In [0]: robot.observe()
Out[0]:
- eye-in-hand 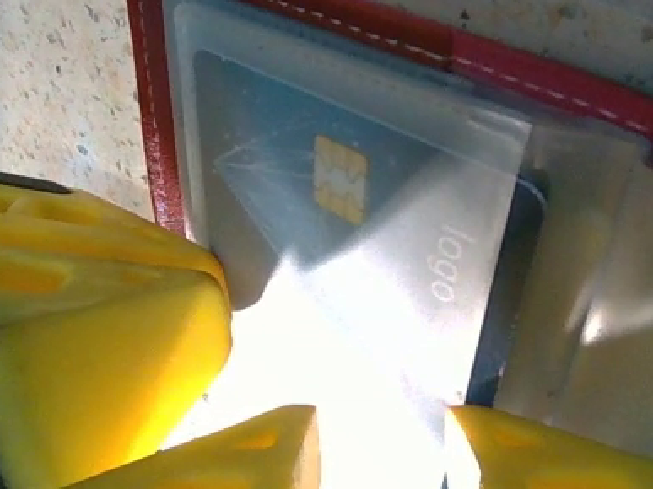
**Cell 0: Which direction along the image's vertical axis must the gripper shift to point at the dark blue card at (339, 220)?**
Up.

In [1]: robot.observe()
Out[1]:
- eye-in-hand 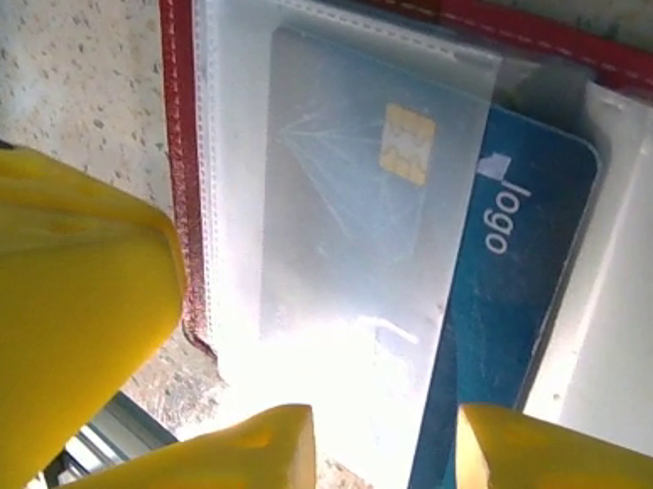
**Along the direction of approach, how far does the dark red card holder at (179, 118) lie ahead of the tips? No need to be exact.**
2 inches.

